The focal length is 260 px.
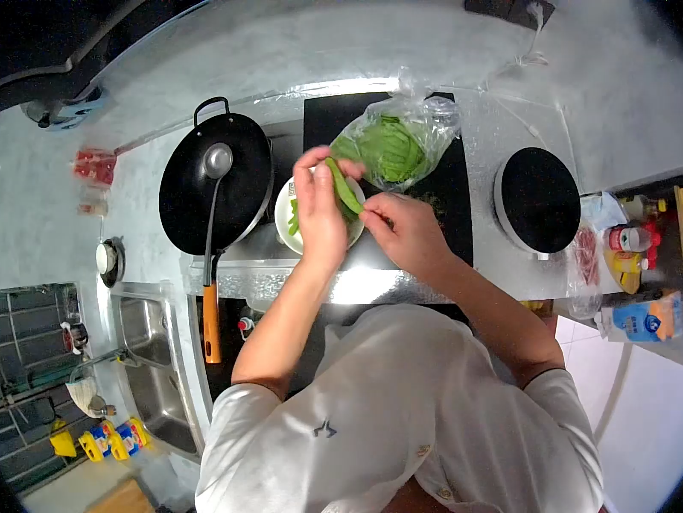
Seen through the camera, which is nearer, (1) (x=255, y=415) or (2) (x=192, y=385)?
(1) (x=255, y=415)

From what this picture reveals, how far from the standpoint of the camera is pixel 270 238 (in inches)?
25.62

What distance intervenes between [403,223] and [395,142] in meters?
0.269

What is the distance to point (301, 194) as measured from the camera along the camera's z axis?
0.975 ft

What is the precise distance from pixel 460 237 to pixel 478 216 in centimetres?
14.8

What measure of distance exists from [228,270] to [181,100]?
1.778 feet

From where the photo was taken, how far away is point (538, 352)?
0.258 meters

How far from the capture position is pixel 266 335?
12.99 inches

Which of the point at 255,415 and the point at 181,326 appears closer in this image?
the point at 255,415

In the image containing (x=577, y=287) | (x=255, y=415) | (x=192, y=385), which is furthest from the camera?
(x=192, y=385)

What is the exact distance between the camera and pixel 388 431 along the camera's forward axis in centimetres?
19.0

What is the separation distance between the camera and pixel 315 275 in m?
0.313

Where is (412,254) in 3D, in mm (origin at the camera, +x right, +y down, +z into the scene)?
(81, -2, 291)

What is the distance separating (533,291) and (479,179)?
0.326 metres

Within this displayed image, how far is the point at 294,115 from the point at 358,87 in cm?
19.3

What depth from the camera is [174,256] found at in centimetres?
69.6

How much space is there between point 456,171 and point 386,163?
151 mm

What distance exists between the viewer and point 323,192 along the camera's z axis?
0.289 metres

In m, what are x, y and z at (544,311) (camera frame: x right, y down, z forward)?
(1.149, 0.304, 1.137)

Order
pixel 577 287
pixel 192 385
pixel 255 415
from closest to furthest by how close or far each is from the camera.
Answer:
pixel 255 415, pixel 577 287, pixel 192 385

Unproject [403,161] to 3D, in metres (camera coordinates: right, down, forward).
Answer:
(0.122, -0.187, 0.482)

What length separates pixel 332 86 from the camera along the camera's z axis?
602 mm
